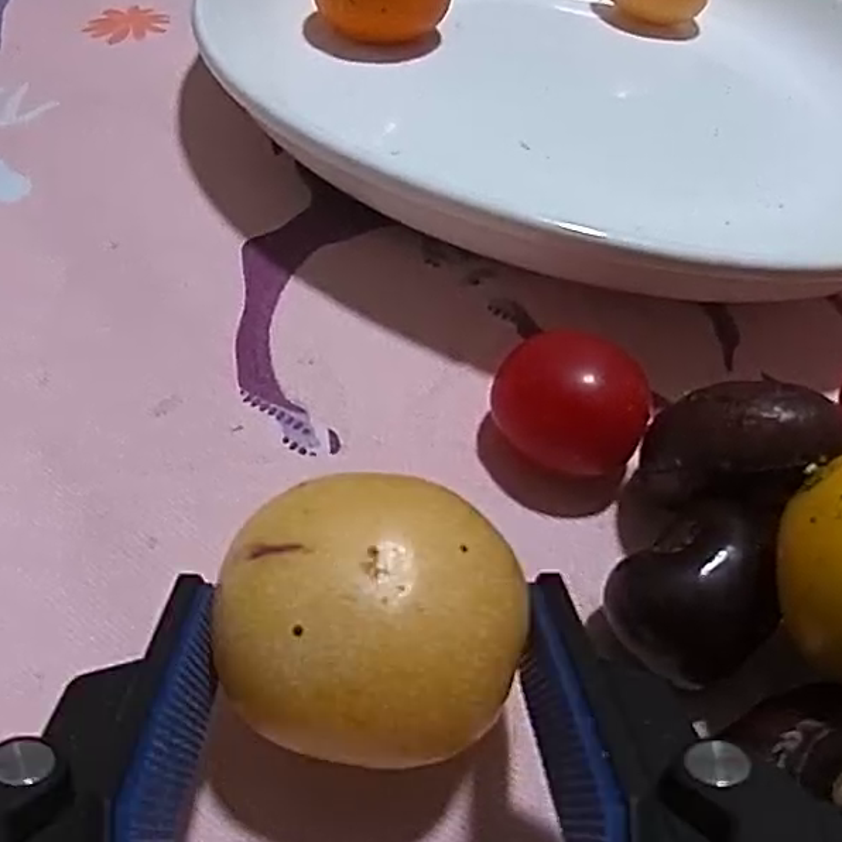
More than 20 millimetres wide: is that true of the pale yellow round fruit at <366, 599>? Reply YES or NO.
YES
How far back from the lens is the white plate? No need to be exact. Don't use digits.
Two hundred fifty-six millimetres
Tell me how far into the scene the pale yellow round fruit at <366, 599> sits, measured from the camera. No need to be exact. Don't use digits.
One hundred six millimetres
